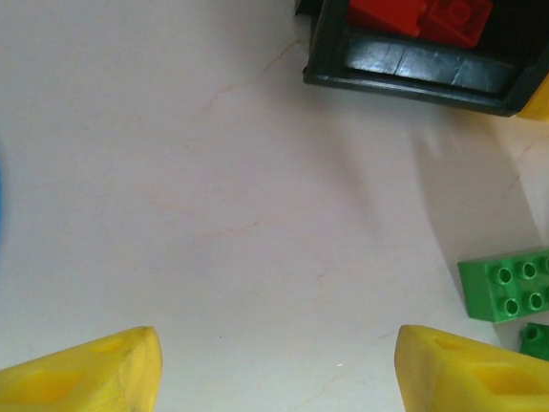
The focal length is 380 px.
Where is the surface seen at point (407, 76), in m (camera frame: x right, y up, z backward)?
(0.065, 0.063, -0.184)

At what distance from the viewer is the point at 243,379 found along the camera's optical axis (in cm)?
17.6

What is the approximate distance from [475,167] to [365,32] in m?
0.112

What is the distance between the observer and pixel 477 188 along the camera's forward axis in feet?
0.735

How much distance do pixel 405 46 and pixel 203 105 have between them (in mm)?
101

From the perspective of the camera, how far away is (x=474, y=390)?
2.43 inches

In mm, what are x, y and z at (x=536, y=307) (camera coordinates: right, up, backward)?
(137, -53, -195)

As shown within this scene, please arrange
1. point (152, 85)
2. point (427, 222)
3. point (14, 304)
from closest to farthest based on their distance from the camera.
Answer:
1. point (14, 304)
2. point (152, 85)
3. point (427, 222)

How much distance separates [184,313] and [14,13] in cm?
16.4

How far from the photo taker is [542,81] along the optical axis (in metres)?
0.189

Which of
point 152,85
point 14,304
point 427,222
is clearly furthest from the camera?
point 427,222

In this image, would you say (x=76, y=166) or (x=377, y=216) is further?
(x=377, y=216)

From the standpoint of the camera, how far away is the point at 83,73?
0.180 meters

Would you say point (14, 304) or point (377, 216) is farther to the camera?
point (377, 216)

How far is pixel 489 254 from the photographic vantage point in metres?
0.219

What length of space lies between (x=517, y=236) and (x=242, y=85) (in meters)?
0.185

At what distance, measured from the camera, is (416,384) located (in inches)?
3.22

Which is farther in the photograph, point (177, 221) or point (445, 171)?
point (445, 171)

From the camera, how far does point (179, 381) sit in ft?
0.556

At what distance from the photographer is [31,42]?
0.579 ft

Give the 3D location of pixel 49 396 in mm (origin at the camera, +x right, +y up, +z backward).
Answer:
(-44, -37, -72)

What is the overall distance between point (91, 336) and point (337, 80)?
162mm

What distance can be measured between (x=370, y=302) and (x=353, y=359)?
30 mm
